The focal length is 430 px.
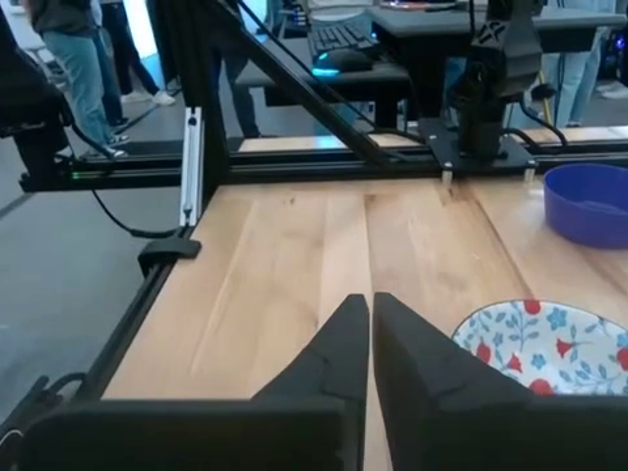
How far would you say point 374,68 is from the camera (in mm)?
871

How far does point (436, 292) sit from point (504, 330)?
9.9 centimetres

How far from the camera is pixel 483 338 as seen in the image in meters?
0.266

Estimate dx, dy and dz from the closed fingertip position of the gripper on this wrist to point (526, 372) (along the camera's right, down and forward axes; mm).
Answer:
(122, 69, 159)

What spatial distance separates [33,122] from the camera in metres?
0.575

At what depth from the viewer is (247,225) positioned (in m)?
0.488

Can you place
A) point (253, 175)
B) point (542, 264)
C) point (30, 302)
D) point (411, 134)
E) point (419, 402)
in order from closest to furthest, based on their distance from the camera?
1. point (419, 402)
2. point (542, 264)
3. point (253, 175)
4. point (411, 134)
5. point (30, 302)

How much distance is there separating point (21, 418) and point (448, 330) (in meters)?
0.281

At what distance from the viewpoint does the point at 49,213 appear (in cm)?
238.4

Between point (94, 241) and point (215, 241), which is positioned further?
point (94, 241)

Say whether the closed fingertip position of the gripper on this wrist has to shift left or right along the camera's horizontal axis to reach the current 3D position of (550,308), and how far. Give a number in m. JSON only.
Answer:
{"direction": "right", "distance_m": 0.136}

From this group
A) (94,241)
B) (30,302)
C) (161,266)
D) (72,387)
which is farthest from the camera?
(94,241)

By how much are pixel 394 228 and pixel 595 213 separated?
19.3cm

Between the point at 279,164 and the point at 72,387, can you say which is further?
the point at 279,164

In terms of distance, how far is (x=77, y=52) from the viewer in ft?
8.168

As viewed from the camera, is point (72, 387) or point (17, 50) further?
point (17, 50)

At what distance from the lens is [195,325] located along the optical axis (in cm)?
35.5

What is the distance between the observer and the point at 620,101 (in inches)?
129.93

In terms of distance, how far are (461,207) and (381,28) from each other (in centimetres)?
62.0

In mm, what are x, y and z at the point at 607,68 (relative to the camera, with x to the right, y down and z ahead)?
(2516, -1428, 3522)

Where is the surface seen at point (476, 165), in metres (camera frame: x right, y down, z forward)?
(0.208, -0.089, 0.536)

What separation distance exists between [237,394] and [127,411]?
0.907ft

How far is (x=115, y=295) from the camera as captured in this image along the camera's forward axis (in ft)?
5.654

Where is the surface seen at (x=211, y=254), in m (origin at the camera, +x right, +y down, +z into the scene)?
(-0.105, 0.020, 0.443)

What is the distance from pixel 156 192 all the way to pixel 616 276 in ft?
1.804

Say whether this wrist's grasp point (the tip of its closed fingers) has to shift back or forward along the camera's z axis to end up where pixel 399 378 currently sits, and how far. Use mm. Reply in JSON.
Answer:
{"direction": "back", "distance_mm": 32}

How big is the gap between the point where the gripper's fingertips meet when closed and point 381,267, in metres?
0.300
